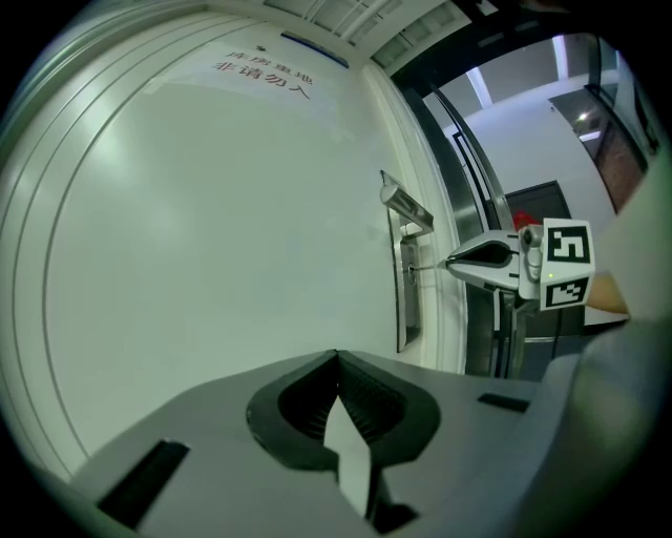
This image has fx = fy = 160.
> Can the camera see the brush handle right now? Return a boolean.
False
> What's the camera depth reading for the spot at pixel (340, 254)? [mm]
194 millimeters
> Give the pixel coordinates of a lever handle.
(406, 207)
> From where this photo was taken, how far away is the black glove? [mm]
No black glove in view
